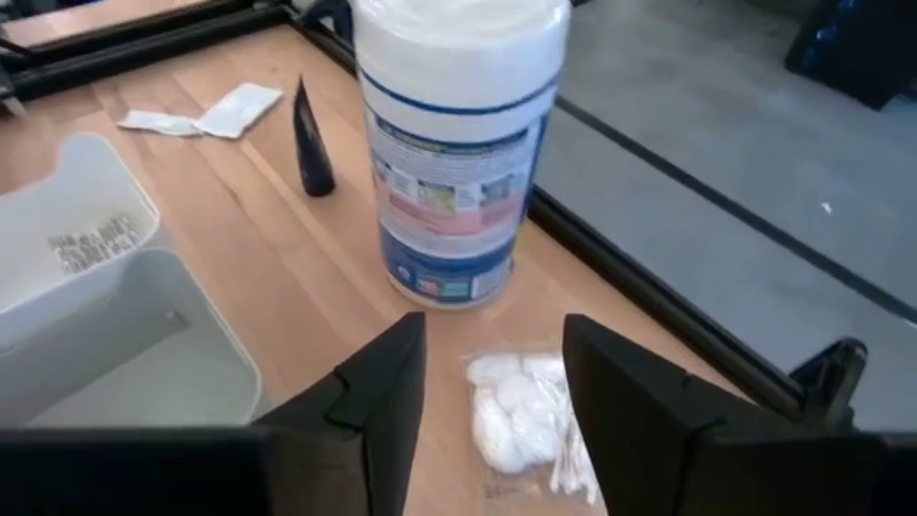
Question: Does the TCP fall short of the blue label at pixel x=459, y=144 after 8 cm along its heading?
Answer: yes

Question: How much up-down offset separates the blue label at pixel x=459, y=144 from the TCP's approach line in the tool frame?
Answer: 2.7 cm up

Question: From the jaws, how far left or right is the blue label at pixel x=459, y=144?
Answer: 0.9 cm left

